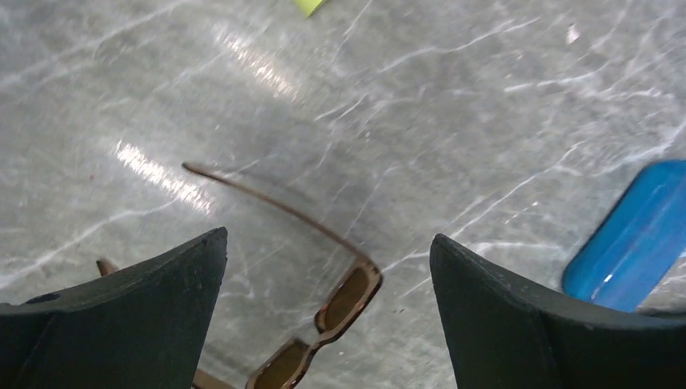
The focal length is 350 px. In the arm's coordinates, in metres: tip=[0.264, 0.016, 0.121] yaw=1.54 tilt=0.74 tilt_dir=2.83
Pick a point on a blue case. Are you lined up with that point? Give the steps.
Blue case: at (629, 253)
Spot straight below the gripper: (296, 192)
Offset right in the image ≈ 0.275 m
Offset up in the image ≈ -0.053 m
Image right, in the arm's axes = (cos(yaw), sin(yaw)) = (cos(1.54), sin(1.54)) = (0.031, 1.000)
Image up, in the arm's axes = (-sin(yaw), cos(yaw)) = (-1.000, 0.031)
Move = offset right · image right + offset up · image up = 0.275 · (0.031, 1.000) + (-0.053) · (-1.000, 0.031) = (0.062, 0.273) m
New position = tip + move = (0.264, 0.016) + (0.062, 0.273) = (0.326, 0.289) m
Length of the move = √(0.062² + 0.273²) = 0.280 m
Lined up (within 0.02 m)? 0.280 ≥ 0.02, so no
